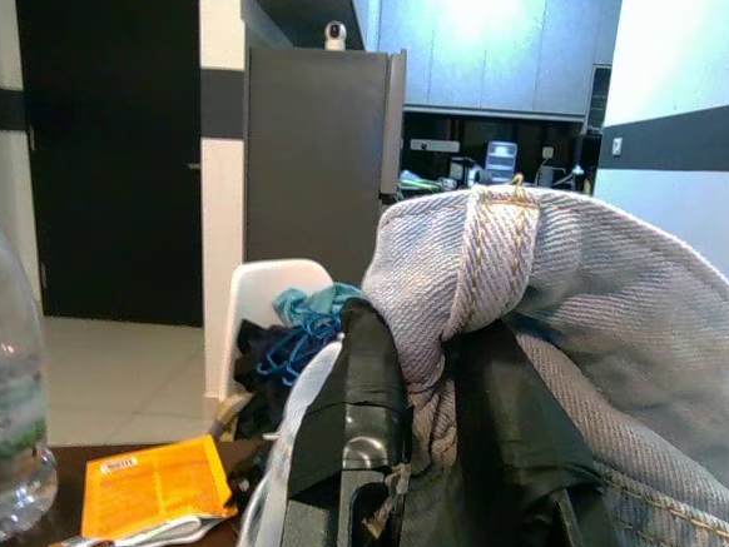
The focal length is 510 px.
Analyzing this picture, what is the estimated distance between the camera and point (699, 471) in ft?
0.290

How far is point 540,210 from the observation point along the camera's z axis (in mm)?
87

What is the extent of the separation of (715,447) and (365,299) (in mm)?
71

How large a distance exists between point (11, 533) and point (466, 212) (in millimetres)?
413

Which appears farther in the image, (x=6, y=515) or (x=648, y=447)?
(x=6, y=515)

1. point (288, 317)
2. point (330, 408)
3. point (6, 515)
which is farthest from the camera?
point (288, 317)

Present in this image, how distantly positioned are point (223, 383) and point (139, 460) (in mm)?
574

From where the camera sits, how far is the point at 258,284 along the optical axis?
103.2 cm

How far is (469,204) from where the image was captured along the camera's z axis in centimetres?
8.9

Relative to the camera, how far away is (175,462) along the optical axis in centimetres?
43.2

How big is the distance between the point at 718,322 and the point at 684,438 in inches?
0.91

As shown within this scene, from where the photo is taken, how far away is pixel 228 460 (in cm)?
44.0

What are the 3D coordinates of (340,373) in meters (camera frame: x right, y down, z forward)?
(-0.004, 0.015, 0.075)

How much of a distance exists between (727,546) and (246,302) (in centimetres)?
99.5

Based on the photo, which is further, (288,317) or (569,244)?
(288,317)

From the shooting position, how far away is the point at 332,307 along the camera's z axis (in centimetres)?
101.7

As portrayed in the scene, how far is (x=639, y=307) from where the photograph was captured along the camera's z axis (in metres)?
0.090

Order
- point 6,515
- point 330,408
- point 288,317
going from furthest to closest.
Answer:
point 288,317
point 6,515
point 330,408

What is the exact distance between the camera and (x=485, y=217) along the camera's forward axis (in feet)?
0.291

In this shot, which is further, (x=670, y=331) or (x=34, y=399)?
(x=34, y=399)

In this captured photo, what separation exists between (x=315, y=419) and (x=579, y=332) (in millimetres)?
52

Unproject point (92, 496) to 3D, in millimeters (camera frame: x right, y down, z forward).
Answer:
(-206, 169, 388)

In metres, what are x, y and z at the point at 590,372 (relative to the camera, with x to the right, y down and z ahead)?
(0.044, 0.019, 0.098)
